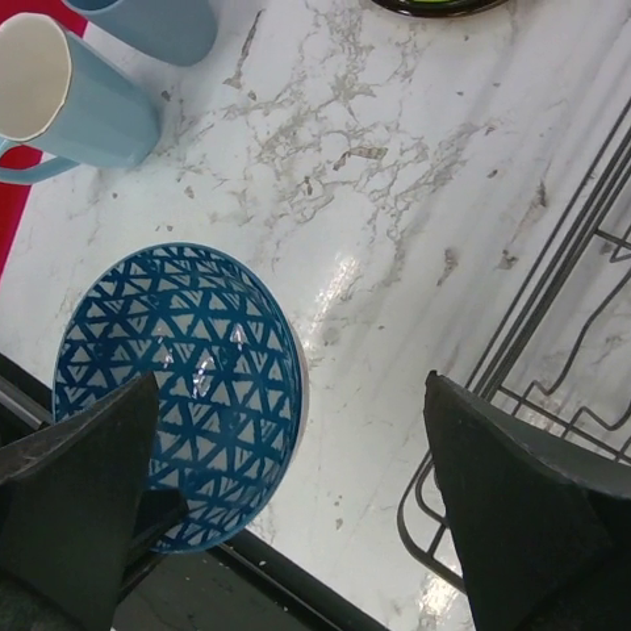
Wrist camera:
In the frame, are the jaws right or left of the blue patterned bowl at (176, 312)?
right

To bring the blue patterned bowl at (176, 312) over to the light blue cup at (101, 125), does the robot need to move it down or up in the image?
up

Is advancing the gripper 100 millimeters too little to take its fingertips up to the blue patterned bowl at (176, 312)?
No

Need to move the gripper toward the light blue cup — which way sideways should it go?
left

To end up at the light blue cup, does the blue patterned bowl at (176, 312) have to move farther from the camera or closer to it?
farther

